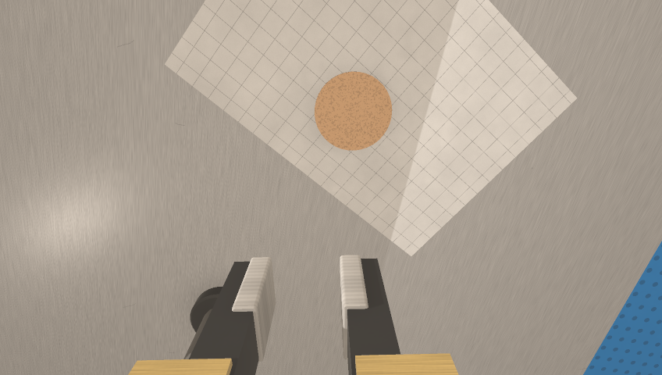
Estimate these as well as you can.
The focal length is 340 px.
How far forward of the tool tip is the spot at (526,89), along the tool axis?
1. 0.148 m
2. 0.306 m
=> 2.
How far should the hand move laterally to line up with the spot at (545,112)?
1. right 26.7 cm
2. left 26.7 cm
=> 1.
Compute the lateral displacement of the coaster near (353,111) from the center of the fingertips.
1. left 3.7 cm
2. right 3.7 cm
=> 2.
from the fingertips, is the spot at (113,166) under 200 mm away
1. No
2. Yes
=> 1.
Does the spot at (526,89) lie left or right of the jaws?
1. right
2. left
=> 1.
